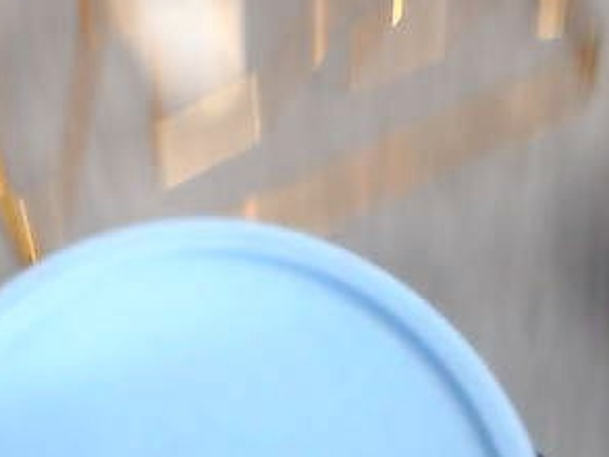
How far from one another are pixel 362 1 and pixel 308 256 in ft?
0.945

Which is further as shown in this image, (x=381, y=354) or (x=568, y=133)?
(x=568, y=133)

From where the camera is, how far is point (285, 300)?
3.66 inches

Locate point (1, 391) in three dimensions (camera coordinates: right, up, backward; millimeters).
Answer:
(-28, -15, -85)

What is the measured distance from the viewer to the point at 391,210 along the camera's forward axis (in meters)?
0.344

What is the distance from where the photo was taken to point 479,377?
9.5cm

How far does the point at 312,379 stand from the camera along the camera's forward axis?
0.301 feet

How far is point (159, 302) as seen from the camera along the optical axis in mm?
90

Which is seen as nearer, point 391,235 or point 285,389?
point 285,389

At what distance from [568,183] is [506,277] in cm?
4.7

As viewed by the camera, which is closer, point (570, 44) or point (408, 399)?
point (408, 399)

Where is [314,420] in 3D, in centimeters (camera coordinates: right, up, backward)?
(0.1, -1.8, -9.1)

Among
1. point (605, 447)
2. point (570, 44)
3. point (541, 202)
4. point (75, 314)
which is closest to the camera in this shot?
point (75, 314)

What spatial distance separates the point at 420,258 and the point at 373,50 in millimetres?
82

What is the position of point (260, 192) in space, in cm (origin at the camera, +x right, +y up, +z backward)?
(-1.5, 1.3, -33.2)

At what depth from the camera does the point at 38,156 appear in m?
0.314

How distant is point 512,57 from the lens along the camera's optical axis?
376 millimetres

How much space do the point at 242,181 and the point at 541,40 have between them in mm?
137

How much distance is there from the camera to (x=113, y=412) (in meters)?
0.086

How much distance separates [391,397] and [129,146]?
0.805 feet

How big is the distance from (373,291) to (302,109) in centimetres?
25.7

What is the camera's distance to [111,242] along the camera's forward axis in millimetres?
91

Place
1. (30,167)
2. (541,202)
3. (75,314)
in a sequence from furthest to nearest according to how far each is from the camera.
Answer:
(541,202) > (30,167) > (75,314)
